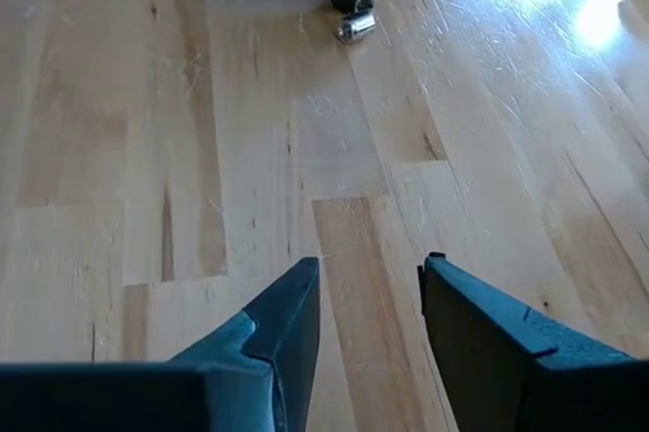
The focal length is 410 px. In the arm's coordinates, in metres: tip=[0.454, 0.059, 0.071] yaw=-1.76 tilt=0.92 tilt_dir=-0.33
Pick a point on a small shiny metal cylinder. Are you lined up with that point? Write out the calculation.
Small shiny metal cylinder: at (357, 27)
Spot straight below the gripper: (324, 343)
Offset right in the picture ≈ 0.016 m
Offset up in the picture ≈ 0.204 m
Picture right, in the arm's axes = (cos(yaw), sin(yaw)) = (cos(-1.76), sin(-1.76)) = (-0.188, -0.982)
Picture up, in the arm's axes = (-sin(yaw), cos(yaw)) = (0.982, -0.188)
Move = offset right · picture right + offset up · picture up = 0.016 · (-0.188, -0.982) + 0.204 · (0.982, -0.188) = (0.197, -0.054) m
Target = tip + move = (0.454, 0.059) + (0.197, -0.054) = (0.651, 0.005) m
Length of the move = √(0.197² + (-0.054)²) = 0.204 m
Lined up (within 0.02 m)? 0.204 ≥ 0.02, so no
